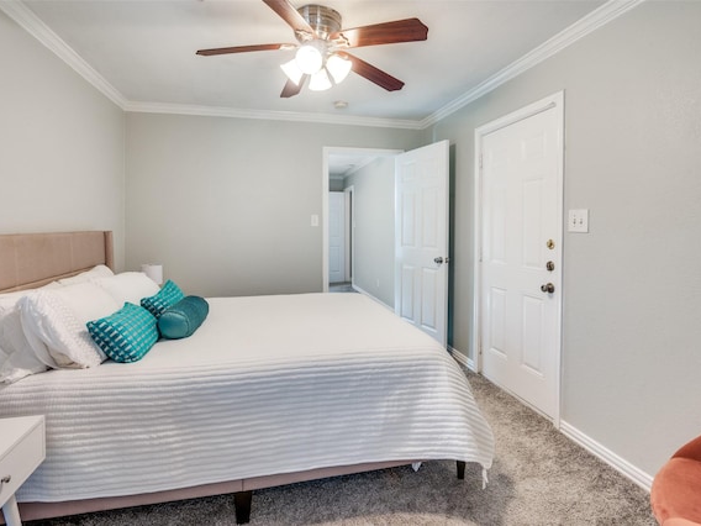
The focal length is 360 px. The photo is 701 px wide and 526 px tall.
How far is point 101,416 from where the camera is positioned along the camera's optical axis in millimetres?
1383

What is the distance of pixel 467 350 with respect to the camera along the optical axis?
10.9 feet

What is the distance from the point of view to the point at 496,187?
9.36 feet

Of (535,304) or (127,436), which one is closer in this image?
(127,436)

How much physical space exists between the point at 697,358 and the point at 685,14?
147cm

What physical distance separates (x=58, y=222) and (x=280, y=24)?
1809 mm

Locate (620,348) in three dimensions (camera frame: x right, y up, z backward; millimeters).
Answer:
(1392, -443, -1890)

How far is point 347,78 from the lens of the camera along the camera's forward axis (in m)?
2.77

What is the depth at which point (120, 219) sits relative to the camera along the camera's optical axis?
3289mm

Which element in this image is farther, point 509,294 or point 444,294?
point 444,294

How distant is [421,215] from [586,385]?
206cm

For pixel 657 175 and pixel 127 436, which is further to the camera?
pixel 657 175

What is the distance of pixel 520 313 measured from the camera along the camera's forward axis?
2.63 meters

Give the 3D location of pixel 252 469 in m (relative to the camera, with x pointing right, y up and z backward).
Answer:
(-0.41, -0.86, -1.52)

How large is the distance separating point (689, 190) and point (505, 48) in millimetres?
1383

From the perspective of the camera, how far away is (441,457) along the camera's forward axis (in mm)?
1613

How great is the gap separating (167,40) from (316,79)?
100 cm

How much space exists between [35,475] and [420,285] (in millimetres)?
3108

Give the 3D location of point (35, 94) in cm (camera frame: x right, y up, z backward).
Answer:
(-177, 95, -204)

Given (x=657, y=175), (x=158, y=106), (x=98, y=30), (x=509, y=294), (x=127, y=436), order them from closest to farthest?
(x=127, y=436) < (x=657, y=175) < (x=98, y=30) < (x=509, y=294) < (x=158, y=106)

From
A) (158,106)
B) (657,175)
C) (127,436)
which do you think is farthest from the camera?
(158,106)

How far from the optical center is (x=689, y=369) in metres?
1.58

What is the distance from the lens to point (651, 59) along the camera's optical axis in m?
1.72
